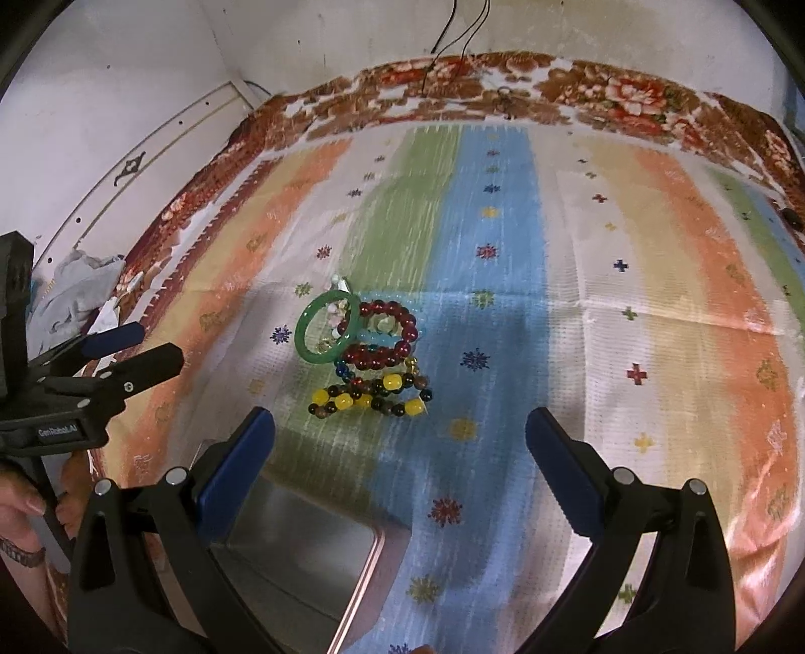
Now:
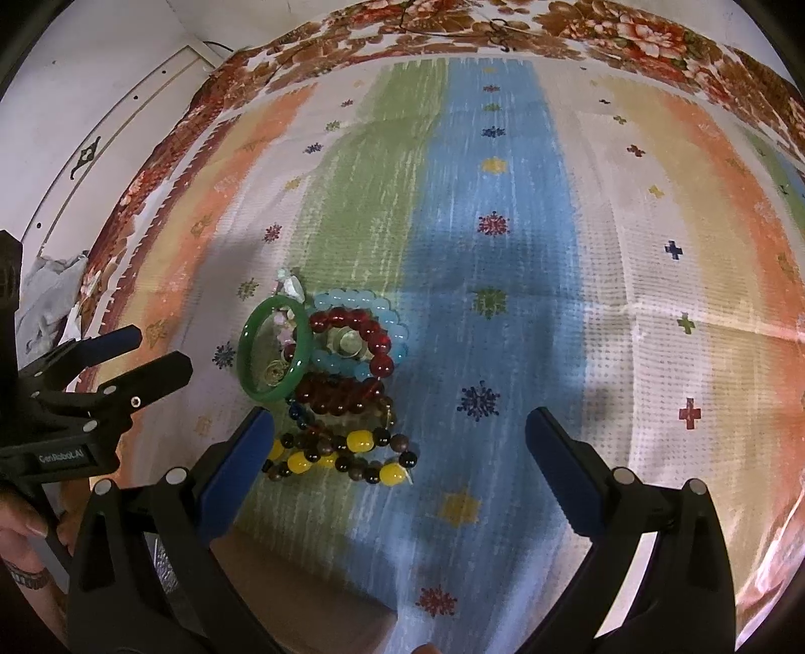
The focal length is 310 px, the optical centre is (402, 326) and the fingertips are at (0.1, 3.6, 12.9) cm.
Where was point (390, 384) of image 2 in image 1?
[414, 350]
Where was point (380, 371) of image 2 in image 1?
[408, 337]
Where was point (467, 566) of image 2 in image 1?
[469, 474]
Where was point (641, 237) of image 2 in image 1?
[594, 257]
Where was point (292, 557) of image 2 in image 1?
[324, 486]
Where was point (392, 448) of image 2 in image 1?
[415, 387]
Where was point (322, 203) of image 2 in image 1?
[364, 233]
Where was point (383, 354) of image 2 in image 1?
[410, 328]
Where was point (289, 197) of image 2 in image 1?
[336, 227]
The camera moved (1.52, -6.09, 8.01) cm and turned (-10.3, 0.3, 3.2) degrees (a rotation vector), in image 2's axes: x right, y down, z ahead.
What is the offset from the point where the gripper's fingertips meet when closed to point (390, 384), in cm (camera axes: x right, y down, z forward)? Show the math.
Same point in image 1: (414, 350)
Lens distortion: small
Without the rotation = (414, 350) rotated by (10.3, -0.3, -3.2) degrees = (412, 293)
Shift in y = 293 − 384 = -91 px
Pixels from centre = 293 − 326 = -33 px
Depth = (focal length × move down − pixels from centre × move ahead) / shift = (310 × (-6.09) − (-33) × 8.01) / (-91) = (-1887.9 − (-264.33)) / (-91) = -1623.57 / (-91) = 17.8 cm
Right of the camera = (x − centre x) × depth / focal length = (390 − 402) × 17.8 / 310 = -0.7 cm
Down from the camera = (y − centre y) × depth / focal length = (384 − 326) × 17.8 / 310 = 3.3 cm
Offset = (right, down, depth) − fingertips = (-0.7, 3.3, 17.8) − (0.1, 3.6, 12.9) = (-0.8, -0.3, 4.9) cm
Between the fingers? no
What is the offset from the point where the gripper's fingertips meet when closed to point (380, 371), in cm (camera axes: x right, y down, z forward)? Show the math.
Same point in image 1: (408, 337)
Lens distortion: small
Without the rotation = (408, 337) rotated by (10.3, -0.3, -3.2) degrees = (405, 281)
Shift in y = 281 − 371 = -90 px
Pixels from centre = 281 − 326 = -45 px
Depth = (focal length × move down − pixels from centre × move ahead) / shift = (310 × (-6.09) − (-45) × 8.01) / (-90) = (-1887.9 − (-360.45)) / (-90) = -1527.45 / (-90) = 17.0 cm
Right of the camera = (x − centre x) × depth / focal length = (380 − 402) × 17.0 / 310 = -1.2 cm
Down from the camera = (y − centre y) × depth / focal length = (371 − 326) × 17.0 / 310 = 2.5 cm
Offset = (right, down, depth) − fingertips = (-1.2, 2.5, 17.0) − (0.1, 3.6, 12.9) = (-1.3, -1.1, 4.1) cm
Between the fingers? no
